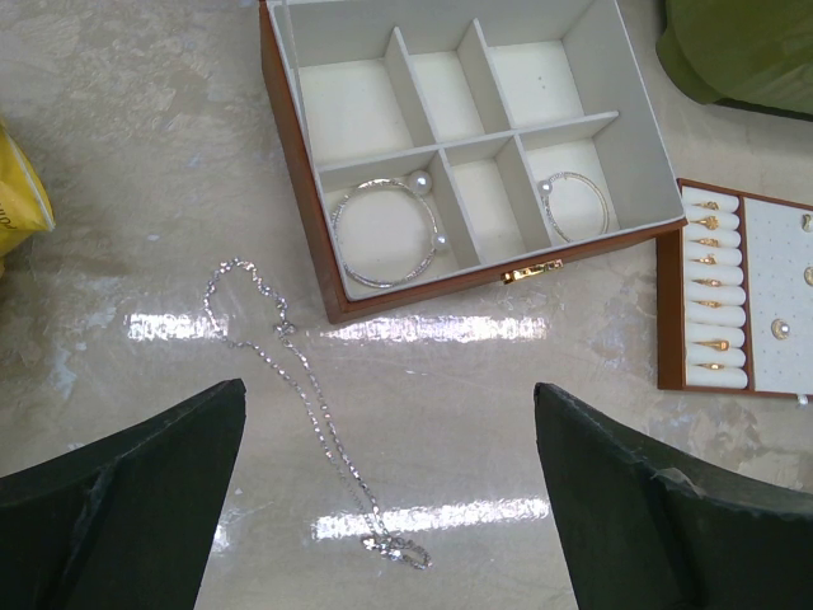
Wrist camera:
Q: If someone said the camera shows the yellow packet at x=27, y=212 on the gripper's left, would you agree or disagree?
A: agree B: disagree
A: A
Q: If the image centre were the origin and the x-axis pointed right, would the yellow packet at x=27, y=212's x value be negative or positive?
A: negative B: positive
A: A
